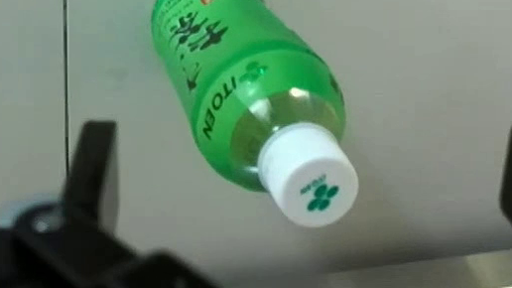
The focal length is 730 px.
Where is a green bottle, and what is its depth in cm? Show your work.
Position in the image: (253, 81)
Edges: (202, 153), (308, 47)
Span in the image = √((308 − 202)² + (153 − 47)²) = 150 px
Physical span ≈ 6.4 cm
Depth = focal length × physical span / span in the image = 730 × 6.4 / 150 = 31.1 cm
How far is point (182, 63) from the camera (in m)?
0.358
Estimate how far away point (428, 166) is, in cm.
52.3
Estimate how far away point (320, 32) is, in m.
0.472
